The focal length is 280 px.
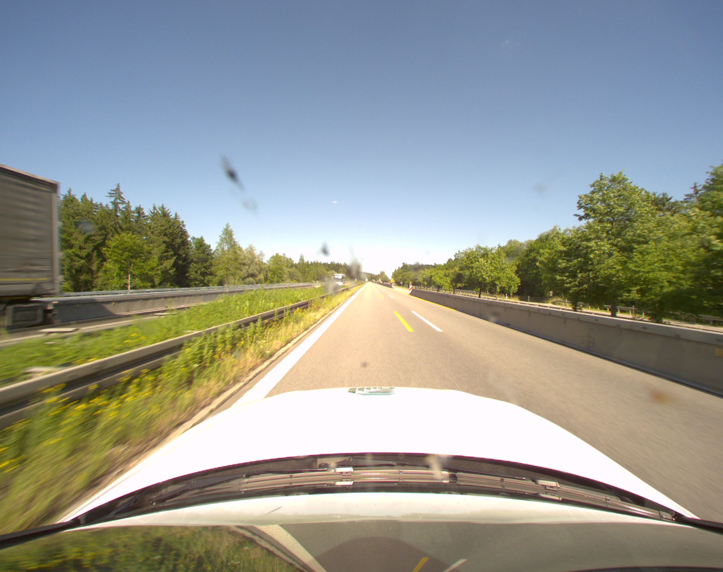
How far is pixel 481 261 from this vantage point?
26890 mm

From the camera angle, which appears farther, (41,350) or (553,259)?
(553,259)

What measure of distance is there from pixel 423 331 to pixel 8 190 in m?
10.7

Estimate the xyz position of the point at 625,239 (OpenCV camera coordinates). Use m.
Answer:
(13.22, -2.30, 13.91)

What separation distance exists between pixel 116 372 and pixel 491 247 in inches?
1243

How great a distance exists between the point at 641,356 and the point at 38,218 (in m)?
13.2

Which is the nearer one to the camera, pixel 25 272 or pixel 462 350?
pixel 462 350

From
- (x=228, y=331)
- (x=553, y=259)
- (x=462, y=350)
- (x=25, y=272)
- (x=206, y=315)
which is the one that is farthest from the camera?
(x=553, y=259)

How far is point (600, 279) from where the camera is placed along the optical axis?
13.5 metres

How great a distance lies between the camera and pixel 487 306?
11.0 metres

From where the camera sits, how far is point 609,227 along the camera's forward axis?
13.9 meters

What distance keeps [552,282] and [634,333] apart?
50.2 feet

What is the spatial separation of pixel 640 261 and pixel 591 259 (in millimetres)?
2628

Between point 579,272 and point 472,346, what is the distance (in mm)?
13969

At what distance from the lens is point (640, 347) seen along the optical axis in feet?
15.7

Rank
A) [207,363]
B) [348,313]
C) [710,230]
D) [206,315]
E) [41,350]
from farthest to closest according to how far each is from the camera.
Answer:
[348,313] → [710,230] → [206,315] → [207,363] → [41,350]

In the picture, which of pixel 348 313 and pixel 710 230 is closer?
pixel 710 230

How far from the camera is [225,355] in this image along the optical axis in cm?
475

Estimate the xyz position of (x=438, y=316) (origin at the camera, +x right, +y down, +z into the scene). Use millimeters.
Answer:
(3417, 1309, 12616)

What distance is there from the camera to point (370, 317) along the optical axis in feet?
40.6

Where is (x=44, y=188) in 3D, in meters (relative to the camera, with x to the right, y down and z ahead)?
(-7.98, -2.42, 7.30)

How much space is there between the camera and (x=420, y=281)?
60750mm

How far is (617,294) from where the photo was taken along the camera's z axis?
42.6 feet
